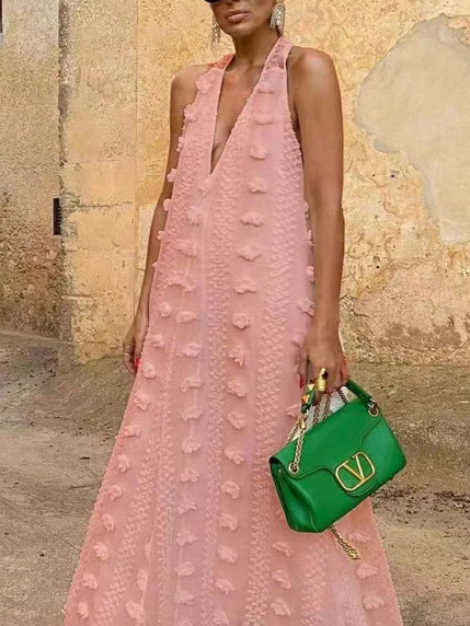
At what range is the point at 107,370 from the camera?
6011 mm

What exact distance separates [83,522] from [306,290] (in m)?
1.98

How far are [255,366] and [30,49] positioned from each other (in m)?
9.66

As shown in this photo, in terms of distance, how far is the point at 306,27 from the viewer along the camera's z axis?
16.5ft

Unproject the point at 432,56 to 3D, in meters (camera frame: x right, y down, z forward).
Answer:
(1.02, -1.33, 4.64)

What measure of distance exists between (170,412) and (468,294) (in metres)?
2.93

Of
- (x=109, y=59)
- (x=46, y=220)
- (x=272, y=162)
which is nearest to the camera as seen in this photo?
(x=272, y=162)

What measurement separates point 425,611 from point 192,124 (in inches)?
63.7

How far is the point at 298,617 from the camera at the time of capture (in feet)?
6.14

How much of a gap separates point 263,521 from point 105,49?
4.91 m

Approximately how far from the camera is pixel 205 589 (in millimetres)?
1956

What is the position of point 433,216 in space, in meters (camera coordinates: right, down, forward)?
(1.03, -0.50, 4.64)

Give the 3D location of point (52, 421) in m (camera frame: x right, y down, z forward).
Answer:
(-1.13, 0.67, 5.51)

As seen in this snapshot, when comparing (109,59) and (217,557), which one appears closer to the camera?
(217,557)

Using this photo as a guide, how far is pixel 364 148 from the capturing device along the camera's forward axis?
482 cm

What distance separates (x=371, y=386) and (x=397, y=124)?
1.39m

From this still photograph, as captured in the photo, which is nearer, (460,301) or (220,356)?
(220,356)

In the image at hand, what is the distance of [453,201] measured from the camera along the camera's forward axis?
4591 mm

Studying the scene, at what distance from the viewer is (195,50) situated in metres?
5.59

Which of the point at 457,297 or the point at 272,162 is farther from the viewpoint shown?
the point at 457,297

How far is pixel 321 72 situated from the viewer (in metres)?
1.85

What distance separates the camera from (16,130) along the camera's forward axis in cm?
1103

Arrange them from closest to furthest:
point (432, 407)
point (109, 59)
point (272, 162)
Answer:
1. point (272, 162)
2. point (432, 407)
3. point (109, 59)
